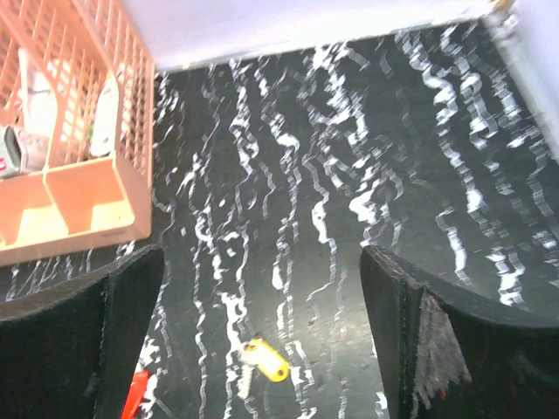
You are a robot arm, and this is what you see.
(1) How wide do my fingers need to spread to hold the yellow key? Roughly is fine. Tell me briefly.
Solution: roughly 24 mm
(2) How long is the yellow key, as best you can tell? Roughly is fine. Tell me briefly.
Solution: It's 50 mm long.
